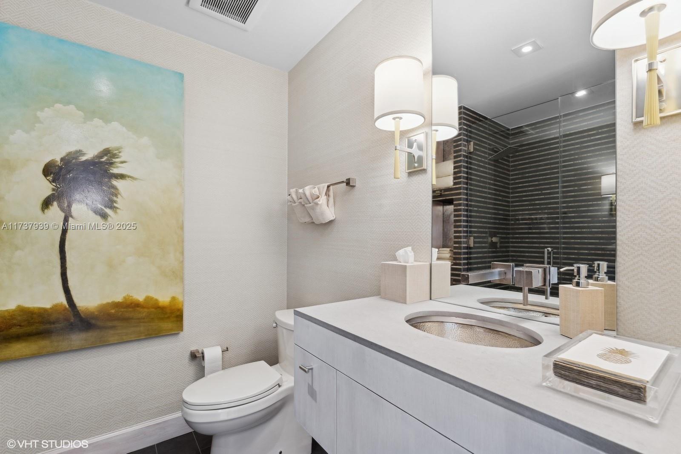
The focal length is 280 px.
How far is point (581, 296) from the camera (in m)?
0.68
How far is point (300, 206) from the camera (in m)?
1.88
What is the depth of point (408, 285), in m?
1.11
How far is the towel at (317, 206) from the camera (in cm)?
176.1
